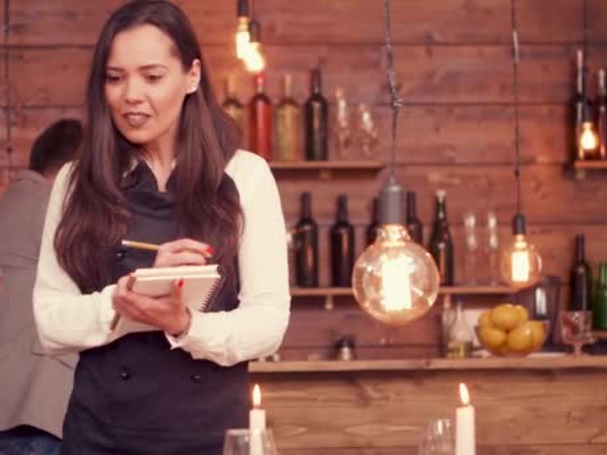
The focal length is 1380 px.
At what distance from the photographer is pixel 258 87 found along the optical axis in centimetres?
551

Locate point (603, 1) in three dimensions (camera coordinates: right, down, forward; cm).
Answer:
(126, -94, 579)

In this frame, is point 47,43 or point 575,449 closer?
point 575,449

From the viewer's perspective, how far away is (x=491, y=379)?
3.94 m

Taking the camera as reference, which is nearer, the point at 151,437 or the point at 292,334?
the point at 151,437

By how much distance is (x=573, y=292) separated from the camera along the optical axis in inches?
223

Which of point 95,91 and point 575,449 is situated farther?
point 575,449

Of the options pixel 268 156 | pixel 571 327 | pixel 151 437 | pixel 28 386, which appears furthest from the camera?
pixel 268 156

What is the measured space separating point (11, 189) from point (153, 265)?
1640 millimetres

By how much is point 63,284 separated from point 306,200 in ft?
10.7

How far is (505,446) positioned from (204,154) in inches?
73.7

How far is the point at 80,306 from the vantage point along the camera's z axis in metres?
2.19

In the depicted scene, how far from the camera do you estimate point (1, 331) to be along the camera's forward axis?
11.7 ft

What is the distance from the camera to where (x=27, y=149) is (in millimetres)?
5595

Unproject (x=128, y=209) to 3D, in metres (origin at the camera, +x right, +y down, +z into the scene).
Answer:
(-0.29, -0.03, 2.31)

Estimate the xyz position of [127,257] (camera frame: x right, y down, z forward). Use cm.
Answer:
(-29, 5, 229)

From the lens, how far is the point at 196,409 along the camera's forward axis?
2227 mm

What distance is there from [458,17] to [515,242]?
1258 millimetres

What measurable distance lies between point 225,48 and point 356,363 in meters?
2.17

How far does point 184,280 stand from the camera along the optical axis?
6.62 feet

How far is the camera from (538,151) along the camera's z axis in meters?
5.75

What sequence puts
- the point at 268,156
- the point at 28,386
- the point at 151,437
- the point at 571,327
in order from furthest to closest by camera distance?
the point at 268,156 → the point at 571,327 → the point at 28,386 → the point at 151,437

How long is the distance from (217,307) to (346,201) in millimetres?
3314
